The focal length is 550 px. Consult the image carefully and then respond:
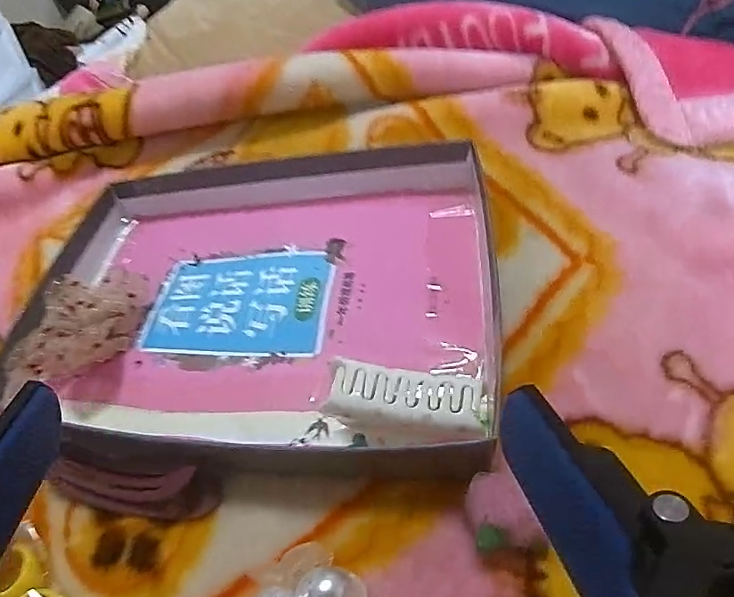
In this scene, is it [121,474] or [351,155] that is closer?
[121,474]

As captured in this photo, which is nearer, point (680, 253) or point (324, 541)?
point (324, 541)

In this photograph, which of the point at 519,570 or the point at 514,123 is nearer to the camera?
the point at 519,570

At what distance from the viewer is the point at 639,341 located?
10.65 inches

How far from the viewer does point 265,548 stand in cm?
23.5

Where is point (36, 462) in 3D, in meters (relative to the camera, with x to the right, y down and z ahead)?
(-0.063, 0.034, 0.090)

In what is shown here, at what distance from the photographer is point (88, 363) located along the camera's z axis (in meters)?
0.33

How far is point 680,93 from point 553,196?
6.63 inches

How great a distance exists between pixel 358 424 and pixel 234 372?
0.10m

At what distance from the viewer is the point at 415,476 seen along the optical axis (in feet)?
0.81

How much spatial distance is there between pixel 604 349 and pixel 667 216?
0.11 metres

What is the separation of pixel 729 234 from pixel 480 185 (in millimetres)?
171

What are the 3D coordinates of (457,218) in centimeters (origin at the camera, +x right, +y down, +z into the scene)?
(6.3, -5.3, 36.9)

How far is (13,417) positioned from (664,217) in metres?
0.36

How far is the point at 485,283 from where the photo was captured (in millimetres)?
316

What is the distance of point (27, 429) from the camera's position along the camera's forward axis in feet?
0.29

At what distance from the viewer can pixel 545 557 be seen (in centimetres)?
21.2

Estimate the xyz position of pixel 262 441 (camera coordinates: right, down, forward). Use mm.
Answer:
(-53, 76, 277)

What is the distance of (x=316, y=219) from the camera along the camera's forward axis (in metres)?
0.39

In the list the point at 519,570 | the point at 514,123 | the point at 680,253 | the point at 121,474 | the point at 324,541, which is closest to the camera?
the point at 519,570

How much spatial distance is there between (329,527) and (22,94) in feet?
5.37

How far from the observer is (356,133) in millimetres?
452

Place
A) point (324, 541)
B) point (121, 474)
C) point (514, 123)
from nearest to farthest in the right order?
point (324, 541) → point (121, 474) → point (514, 123)
